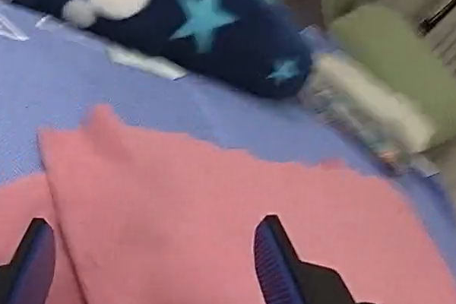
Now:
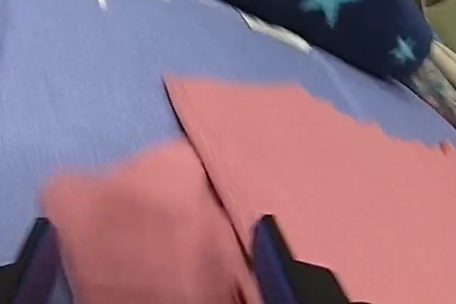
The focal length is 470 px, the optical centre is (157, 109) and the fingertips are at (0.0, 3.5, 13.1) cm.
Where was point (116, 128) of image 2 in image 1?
out of view
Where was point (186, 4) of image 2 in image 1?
[47, 44]
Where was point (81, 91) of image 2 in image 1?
out of view
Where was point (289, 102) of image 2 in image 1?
[144, 134]
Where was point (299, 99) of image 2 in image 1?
[156, 130]
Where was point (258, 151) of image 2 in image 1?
[103, 187]
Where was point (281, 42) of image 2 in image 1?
[146, 72]
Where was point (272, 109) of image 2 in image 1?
[122, 145]
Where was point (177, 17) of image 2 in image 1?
[34, 58]
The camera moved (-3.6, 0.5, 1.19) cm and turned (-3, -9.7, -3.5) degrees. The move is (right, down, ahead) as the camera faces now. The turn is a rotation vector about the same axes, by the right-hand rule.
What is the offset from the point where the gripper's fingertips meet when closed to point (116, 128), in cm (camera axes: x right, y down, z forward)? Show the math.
Match in image 1: out of view, so can't triangulate
Depth ~ 19.1 cm
Right of the camera = (x - centre x) * depth / focal length = (116 - 157) * 19.1 / 470 = -1.7 cm
Down from the camera = (y - centre y) * depth / focal length = (128 - 109) * 19.1 / 470 = 0.8 cm
From the fingertips = (right, down, depth) - fingertips = (-1.7, 0.8, 19.1) - (0.0, 3.5, 13.1) = (-1.7, -2.7, 6.0) cm
Between the fingers? no
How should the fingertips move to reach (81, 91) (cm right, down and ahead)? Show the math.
Match in image 1: out of view, so can't triangulate
Depth ~ 19.8 cm
Right of the camera = (x - centre x) * depth / focal length = (81 - 157) * 19.8 / 470 = -3.2 cm
Down from the camera = (y - centre y) * depth / focal length = (91 - 109) * 19.8 / 470 = -0.8 cm
From the fingertips = (right, down, depth) - fingertips = (-3.2, -0.8, 19.8) - (0.0, 3.5, 13.1) = (-3.2, -4.3, 6.7) cm
Between the fingers? no
